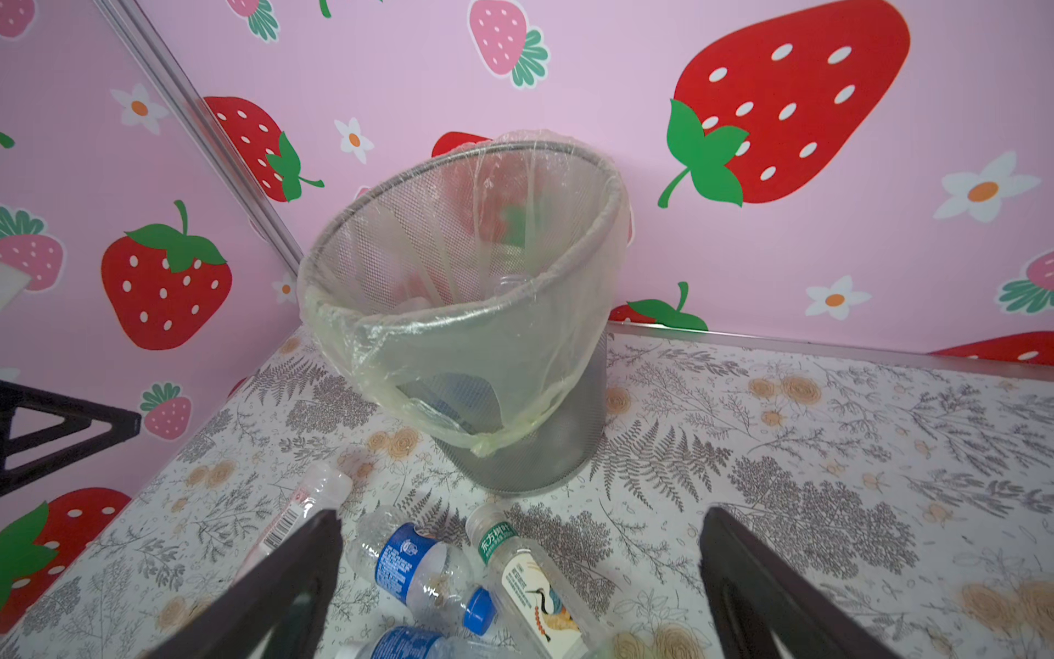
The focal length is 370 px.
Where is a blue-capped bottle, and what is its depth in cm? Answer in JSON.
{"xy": [415, 566], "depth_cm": 33.9}
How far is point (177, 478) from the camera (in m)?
0.544
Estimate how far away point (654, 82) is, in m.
0.378
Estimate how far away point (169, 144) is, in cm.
58.4
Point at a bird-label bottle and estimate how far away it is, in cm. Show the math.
Location: (554, 625)
Opposite edges: (497, 605), (556, 565)
Size in the image = √((556 - 497)² + (605 - 565)²) = 71 px
True size ≈ 5.7 cm
Distance from the camera = focal length × true size / size in the image = 370 × 5.7 / 71 = 29.7 cm
